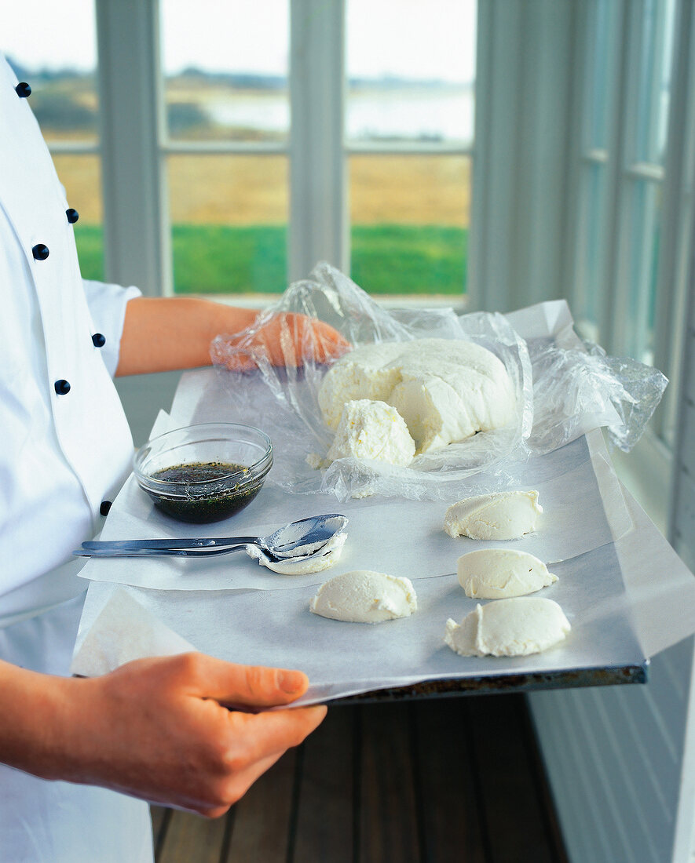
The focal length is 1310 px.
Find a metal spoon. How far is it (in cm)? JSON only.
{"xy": [269, 544], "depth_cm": 87.4}
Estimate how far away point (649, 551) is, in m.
0.826
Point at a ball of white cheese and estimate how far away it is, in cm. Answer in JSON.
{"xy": [424, 387], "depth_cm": 100.3}
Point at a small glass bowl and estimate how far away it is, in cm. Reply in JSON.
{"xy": [205, 469], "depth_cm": 96.1}
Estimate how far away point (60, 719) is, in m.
0.758
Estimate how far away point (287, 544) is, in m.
0.875
